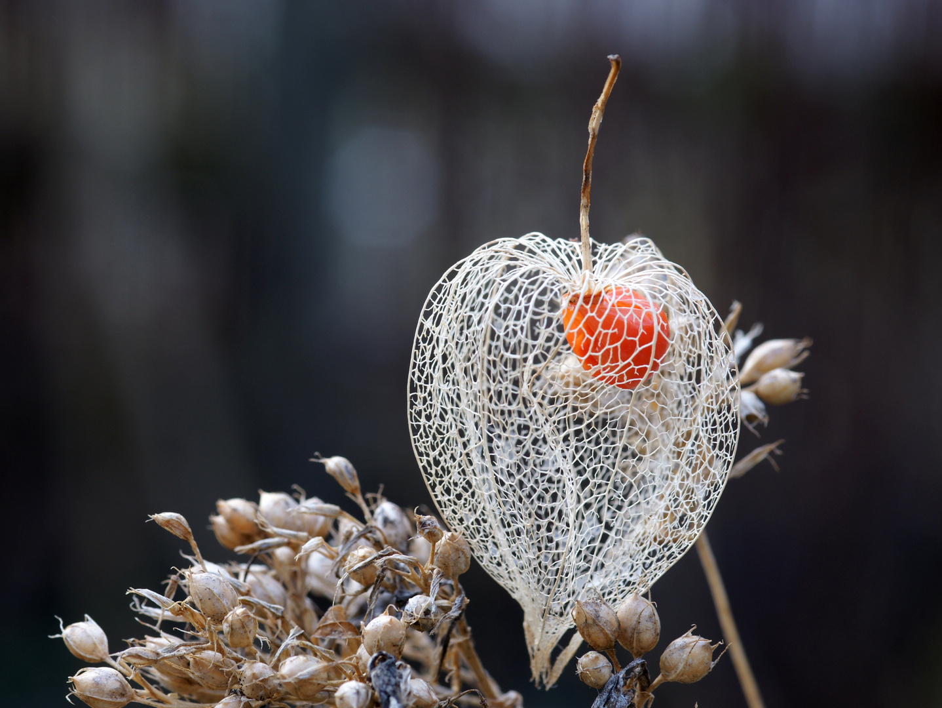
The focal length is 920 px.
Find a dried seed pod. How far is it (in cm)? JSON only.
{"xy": [773, 357], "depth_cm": 13.0}
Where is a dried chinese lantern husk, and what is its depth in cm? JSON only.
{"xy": [567, 430], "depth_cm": 10.2}
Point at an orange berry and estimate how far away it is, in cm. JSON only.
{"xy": [617, 335], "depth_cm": 10.2}
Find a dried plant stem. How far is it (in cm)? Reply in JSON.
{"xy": [589, 157], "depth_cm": 9.9}
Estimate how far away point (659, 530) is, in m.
0.10
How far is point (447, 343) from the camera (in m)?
0.11
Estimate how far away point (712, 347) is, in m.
0.10
